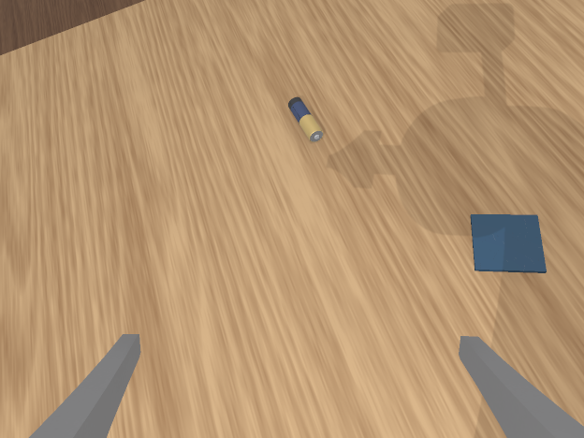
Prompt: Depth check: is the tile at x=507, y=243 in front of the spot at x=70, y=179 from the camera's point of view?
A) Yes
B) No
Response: A

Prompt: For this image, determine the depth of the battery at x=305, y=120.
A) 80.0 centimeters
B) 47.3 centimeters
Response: B

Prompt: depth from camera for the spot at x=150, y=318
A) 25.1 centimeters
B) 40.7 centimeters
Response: B

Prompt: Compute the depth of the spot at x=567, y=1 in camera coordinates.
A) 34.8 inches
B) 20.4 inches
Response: B

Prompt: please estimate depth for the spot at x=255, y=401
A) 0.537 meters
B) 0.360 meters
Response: B

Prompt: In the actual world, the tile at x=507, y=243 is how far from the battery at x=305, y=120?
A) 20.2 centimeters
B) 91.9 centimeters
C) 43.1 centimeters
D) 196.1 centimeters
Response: A

